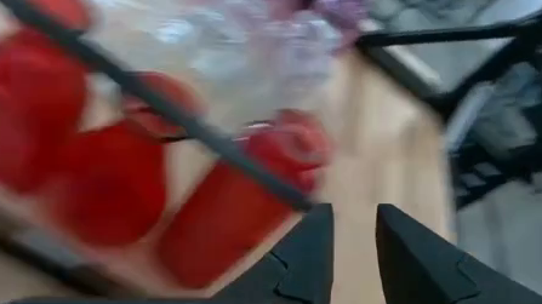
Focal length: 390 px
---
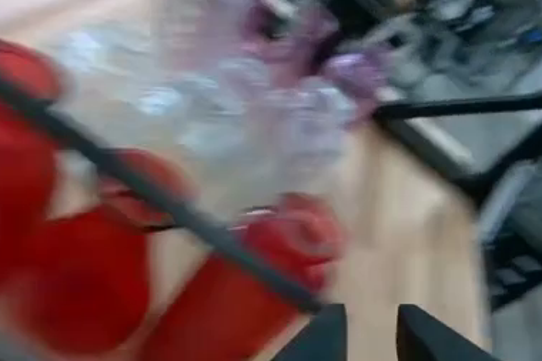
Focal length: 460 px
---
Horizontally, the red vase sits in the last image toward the left.
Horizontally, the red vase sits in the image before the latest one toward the left.
